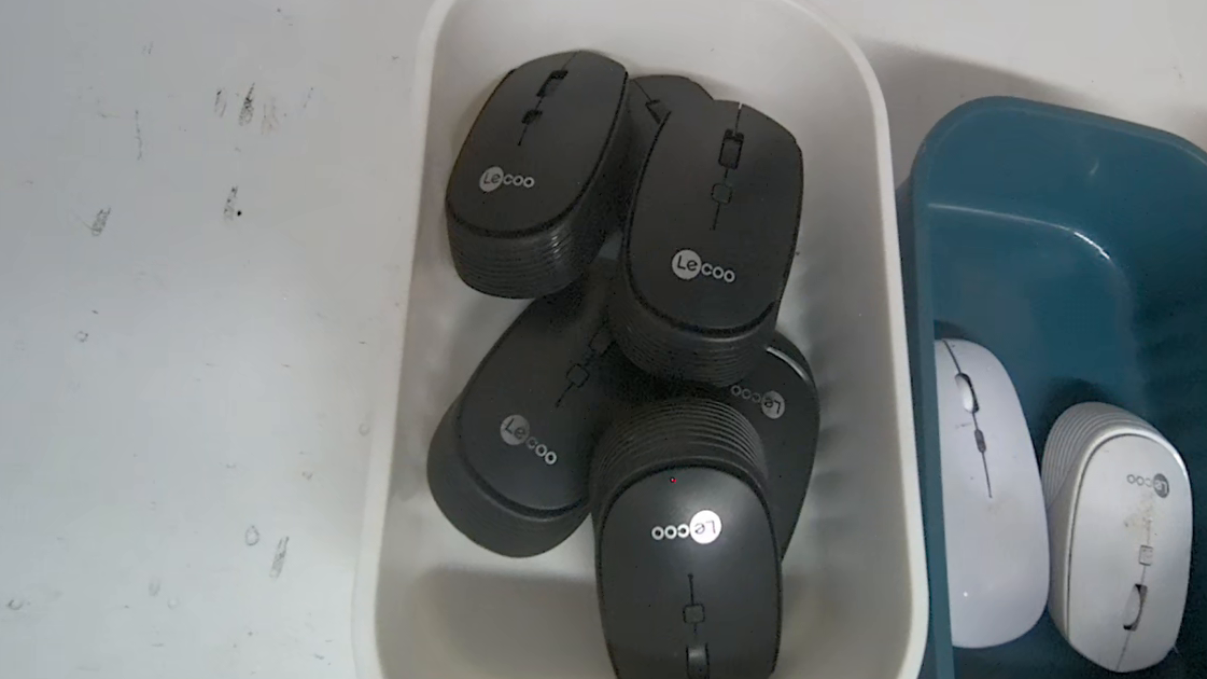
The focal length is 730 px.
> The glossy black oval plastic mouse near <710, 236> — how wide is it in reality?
~5.6 centimeters
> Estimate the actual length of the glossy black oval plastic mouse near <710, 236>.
~9.6 centimeters
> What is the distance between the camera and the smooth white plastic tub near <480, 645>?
~24.2 centimeters
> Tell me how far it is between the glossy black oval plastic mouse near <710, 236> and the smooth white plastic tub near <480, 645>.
~14.8 centimeters
